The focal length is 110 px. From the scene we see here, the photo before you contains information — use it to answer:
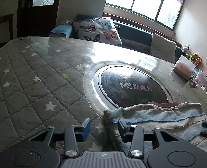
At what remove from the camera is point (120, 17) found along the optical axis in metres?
1.968

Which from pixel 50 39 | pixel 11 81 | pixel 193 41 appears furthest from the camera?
pixel 193 41

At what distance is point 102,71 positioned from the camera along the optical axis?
346 mm

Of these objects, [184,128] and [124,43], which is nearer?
[184,128]

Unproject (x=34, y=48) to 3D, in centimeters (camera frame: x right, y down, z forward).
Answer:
(-28.4, -15.5, 38.2)

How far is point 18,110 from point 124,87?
0.272 meters

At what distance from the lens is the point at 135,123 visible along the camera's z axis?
0.195 metres

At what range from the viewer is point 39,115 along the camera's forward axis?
0.578ft

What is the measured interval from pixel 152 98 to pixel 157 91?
0.060 m

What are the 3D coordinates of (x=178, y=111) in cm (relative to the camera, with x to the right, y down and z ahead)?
(22.7, 7.7, 27.3)

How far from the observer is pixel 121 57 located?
47.5cm

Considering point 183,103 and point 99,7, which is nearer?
point 183,103

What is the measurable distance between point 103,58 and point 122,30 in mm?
1573

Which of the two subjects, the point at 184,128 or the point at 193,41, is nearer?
the point at 184,128

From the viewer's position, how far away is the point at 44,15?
62.39 inches

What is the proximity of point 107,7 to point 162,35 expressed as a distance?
1.487 m

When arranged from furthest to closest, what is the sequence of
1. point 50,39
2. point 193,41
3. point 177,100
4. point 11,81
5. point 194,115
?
point 193,41, point 50,39, point 177,100, point 194,115, point 11,81

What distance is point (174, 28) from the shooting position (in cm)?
243.8

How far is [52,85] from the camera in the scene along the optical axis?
9.65 inches

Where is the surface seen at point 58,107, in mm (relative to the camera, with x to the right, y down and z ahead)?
(-88, 44, 204)

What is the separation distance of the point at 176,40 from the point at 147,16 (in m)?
1.016

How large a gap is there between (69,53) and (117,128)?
32.7 cm

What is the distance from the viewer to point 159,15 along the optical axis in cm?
227.1
